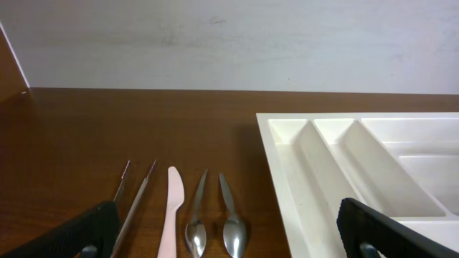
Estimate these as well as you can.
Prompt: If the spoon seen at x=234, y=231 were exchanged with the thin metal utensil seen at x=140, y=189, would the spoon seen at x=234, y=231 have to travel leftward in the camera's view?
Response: Yes.

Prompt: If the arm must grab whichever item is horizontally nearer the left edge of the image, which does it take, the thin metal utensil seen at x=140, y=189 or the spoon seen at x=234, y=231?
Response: The thin metal utensil.

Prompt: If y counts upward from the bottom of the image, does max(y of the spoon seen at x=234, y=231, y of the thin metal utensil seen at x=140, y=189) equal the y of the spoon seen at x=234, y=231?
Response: No.

